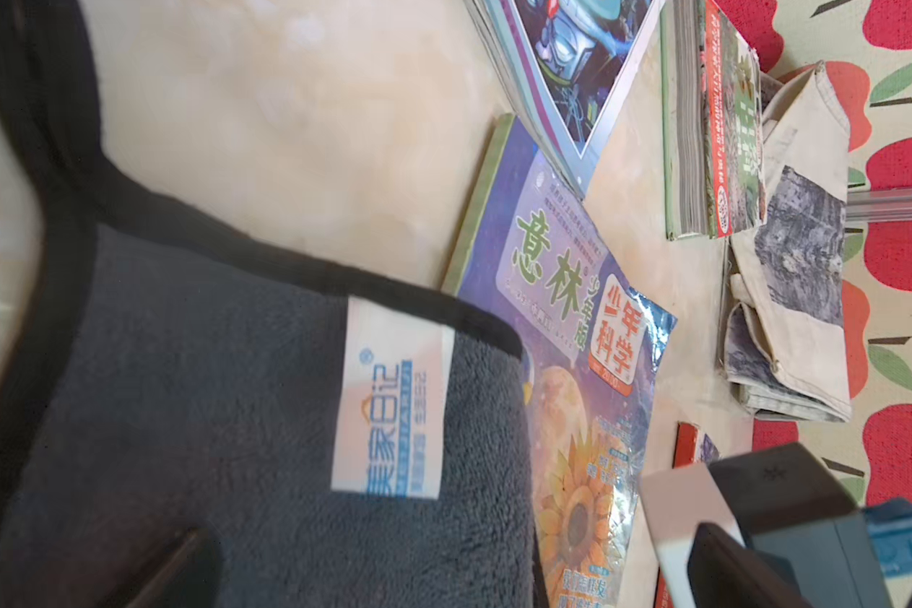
[request] Suppose a toy car drives from the cloth at (258, 520) straight to the photo's left side. Does it have to cross the middle of the photo?
[reply] no
[request] If I pad the canvas so the cloth at (258, 520) ends up centred, which side needs the extra padding, right or left?
[reply] left
